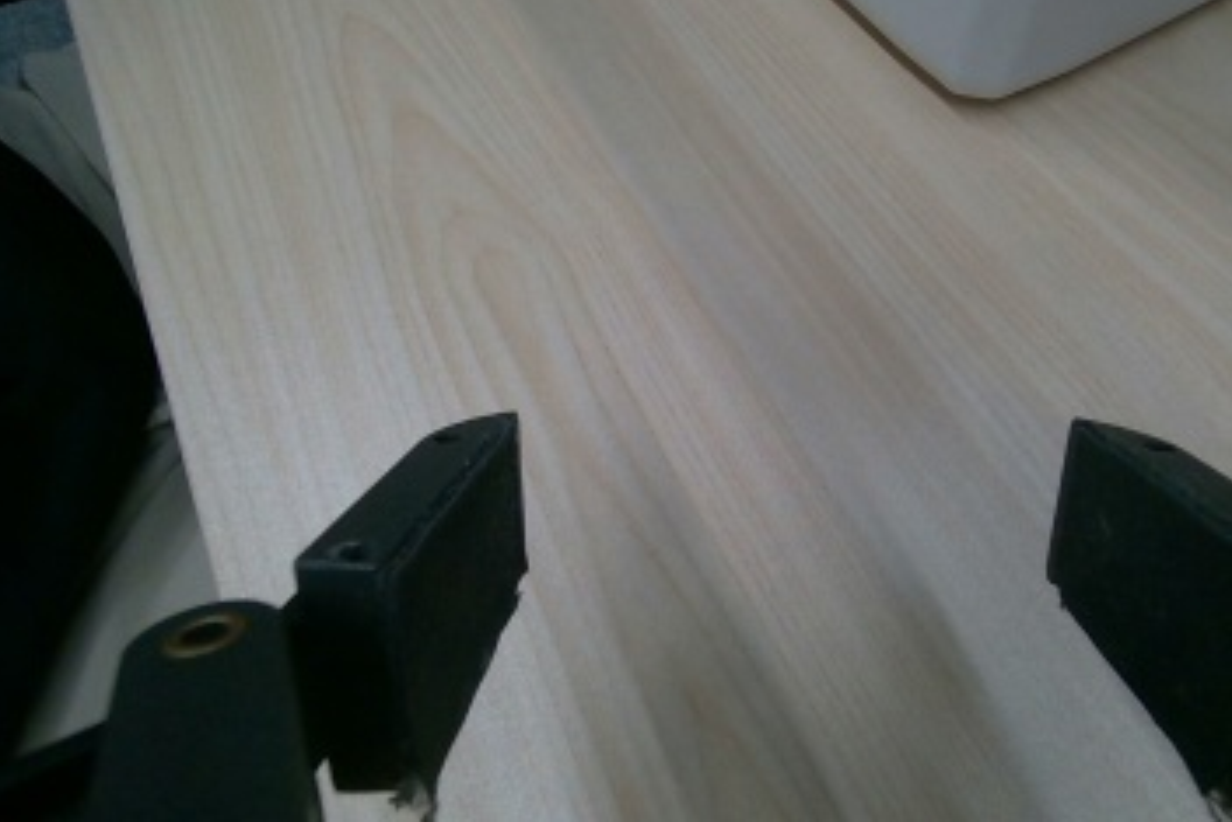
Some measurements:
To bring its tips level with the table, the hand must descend 0.029 m.
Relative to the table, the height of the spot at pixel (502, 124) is 0.000 m.
